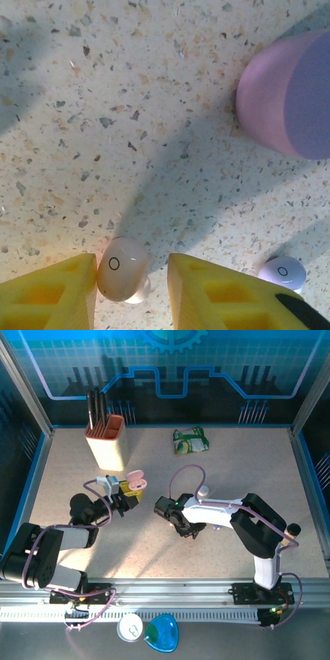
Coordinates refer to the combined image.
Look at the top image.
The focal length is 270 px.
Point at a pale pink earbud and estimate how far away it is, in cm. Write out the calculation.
Pixel: (122, 269)
Opposite edges: (123, 237), (123, 301)
Size in the image = 301 - 237 = 64 px
Actual size ≈ 2.1 cm
Depth = focal length · actual size / size in the image = 270 · 2.1 / 64 = 8.9 cm
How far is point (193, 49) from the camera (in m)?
0.09
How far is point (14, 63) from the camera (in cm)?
7.1
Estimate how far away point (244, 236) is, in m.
0.12
